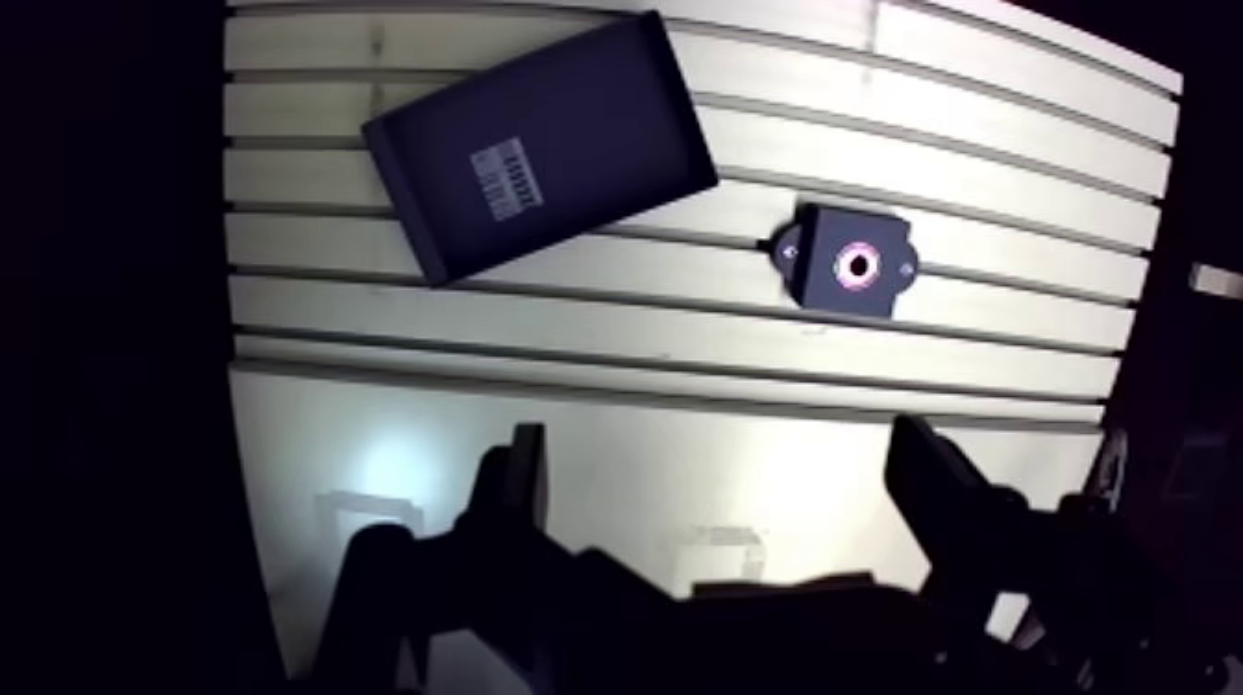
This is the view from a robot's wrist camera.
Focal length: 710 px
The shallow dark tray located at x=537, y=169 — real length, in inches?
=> I'd say 8.3 in.
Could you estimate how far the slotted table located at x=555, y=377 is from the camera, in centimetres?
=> 54.0 cm from the camera.
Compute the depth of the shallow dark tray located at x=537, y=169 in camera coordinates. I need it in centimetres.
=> Roughly 47.4 cm from the viewpoint.
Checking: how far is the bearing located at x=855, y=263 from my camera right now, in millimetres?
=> 487 mm from the camera.
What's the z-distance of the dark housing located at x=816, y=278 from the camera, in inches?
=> Its depth is about 19.1 in.
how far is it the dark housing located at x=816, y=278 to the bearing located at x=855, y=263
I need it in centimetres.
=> About 3.3 cm apart.
